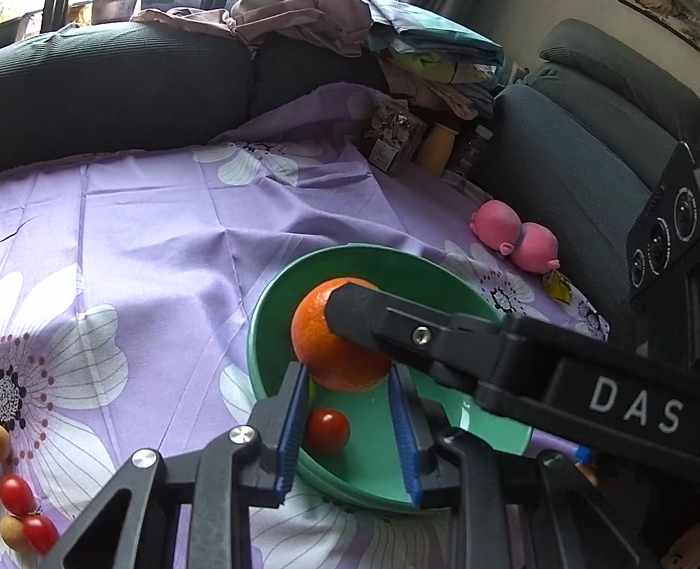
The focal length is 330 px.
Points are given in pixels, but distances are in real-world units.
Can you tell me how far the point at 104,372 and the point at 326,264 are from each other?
0.189 metres

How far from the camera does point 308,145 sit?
1.829 feet

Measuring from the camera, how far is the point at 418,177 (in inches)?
24.99

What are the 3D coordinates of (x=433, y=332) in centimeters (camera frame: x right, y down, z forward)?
(2.1, 1.2, 8.2)

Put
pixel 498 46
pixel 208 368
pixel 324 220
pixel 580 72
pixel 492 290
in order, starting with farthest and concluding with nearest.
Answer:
1. pixel 580 72
2. pixel 498 46
3. pixel 492 290
4. pixel 324 220
5. pixel 208 368

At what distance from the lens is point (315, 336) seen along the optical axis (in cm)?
11.7

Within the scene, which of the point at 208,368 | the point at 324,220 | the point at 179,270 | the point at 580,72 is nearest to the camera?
the point at 208,368

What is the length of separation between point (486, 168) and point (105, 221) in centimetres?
74.6

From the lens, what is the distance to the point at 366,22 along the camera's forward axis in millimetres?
465

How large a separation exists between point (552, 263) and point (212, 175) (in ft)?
1.855

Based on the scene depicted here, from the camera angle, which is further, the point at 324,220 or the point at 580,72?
the point at 580,72

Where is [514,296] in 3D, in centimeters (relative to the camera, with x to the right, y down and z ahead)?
(25.9, 1.7, 47.5)

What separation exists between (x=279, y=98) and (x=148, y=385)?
0.520 metres

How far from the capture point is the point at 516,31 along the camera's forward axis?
873mm

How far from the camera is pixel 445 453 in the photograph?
7.3 centimetres

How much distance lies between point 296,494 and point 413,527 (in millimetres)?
79

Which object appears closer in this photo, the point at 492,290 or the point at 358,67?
the point at 492,290

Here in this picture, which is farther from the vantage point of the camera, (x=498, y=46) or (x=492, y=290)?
(x=498, y=46)

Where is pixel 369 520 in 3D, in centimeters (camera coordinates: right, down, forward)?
(1.2, 14.2, 16.3)

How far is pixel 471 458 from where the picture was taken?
6.7cm

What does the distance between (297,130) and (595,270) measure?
0.651 m

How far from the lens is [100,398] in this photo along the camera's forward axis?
0.173m

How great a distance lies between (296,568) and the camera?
13.2cm
